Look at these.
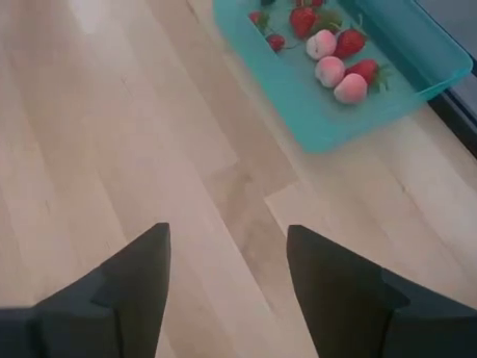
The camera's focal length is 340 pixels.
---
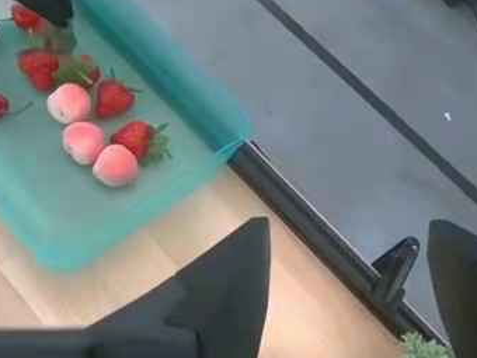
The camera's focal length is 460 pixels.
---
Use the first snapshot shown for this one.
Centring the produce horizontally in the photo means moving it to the left.
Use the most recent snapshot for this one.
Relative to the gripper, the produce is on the left.
